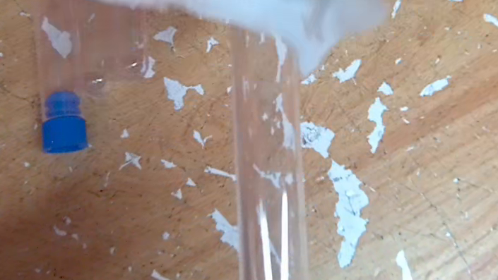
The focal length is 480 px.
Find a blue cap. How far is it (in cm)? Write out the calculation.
Position in the image: (62, 129)
Opposite edges: (61, 91), (66, 153)
Size in the image = sqrt((66 - 61)^2 + (153 - 91)^2) = 62 px
Physical size ≈ 2.2 cm
Depth = focal length * physical size / size in the image = 480 * 2.2 / 62 = 17.0 cm
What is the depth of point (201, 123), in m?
0.20
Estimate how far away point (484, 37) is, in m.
0.23
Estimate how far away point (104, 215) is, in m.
0.18
